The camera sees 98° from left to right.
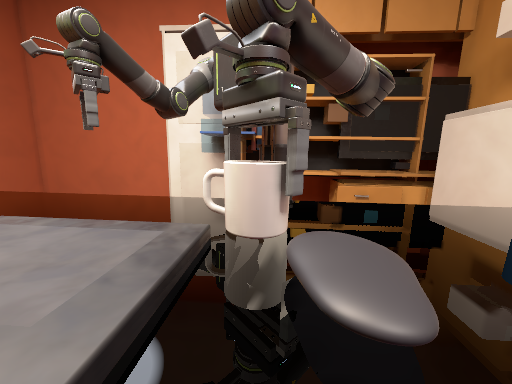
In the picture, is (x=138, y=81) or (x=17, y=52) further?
(x=17, y=52)

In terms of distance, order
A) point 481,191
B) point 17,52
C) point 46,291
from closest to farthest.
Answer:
1. point 46,291
2. point 481,191
3. point 17,52

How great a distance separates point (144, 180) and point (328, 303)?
305.4cm

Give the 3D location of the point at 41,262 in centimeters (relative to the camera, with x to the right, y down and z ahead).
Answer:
(-16.3, 5.4, 16.8)

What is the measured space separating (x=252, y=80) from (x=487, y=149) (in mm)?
1844

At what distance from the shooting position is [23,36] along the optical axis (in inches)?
102.73

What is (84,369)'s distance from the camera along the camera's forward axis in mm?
88

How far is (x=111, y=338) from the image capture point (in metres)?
0.10

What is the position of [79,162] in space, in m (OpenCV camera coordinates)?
(-2.245, -0.375, 2.821)

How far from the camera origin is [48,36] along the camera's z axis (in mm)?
2589

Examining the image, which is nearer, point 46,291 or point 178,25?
point 46,291

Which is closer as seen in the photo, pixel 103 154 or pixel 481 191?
pixel 481 191

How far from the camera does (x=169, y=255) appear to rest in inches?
7.23

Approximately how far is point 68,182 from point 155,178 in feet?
3.86

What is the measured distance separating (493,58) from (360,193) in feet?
4.68

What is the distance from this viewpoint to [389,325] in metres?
0.10

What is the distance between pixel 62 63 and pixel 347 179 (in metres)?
3.57

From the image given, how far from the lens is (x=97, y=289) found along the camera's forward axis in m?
0.14

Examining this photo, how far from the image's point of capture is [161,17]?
2466mm

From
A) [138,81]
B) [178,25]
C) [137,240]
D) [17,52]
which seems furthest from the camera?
[17,52]

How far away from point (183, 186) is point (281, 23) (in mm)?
2367

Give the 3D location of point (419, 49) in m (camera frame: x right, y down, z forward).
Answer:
(1.722, -1.501, 2.336)

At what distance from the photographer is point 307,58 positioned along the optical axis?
304 millimetres
